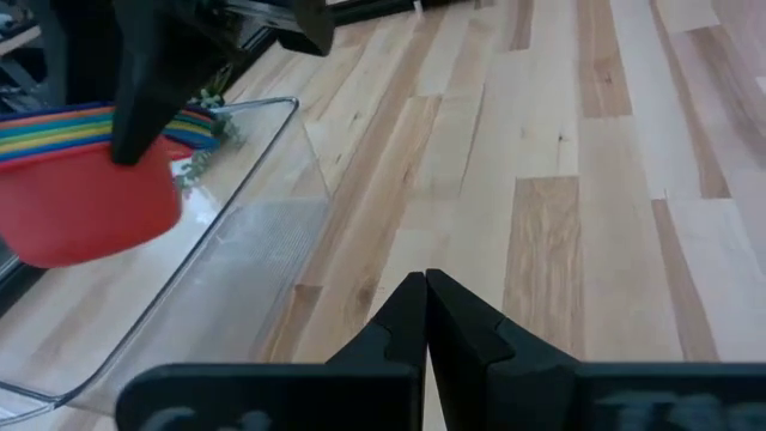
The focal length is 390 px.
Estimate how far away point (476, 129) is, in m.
0.367
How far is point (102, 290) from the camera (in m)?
0.369
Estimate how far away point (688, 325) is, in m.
0.198
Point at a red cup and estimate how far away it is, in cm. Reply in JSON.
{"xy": [86, 205], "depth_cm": 17.6}
